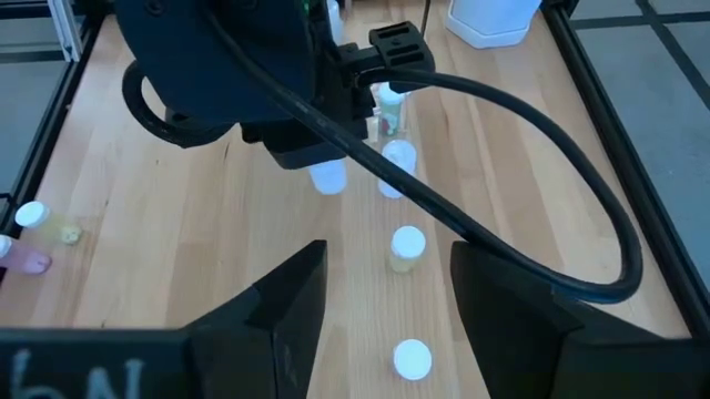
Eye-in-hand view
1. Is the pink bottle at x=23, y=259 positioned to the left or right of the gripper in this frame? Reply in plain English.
Relative to the gripper, the pink bottle at x=23, y=259 is on the left.
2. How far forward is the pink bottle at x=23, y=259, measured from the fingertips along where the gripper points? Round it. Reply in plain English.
The gripper's remaining advance to be level with the pink bottle at x=23, y=259 is 9 in.
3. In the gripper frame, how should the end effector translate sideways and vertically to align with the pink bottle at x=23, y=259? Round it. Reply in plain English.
The sideways and vertical offset from the gripper's axis to the pink bottle at x=23, y=259 is 14 in to the left and 5 in down.
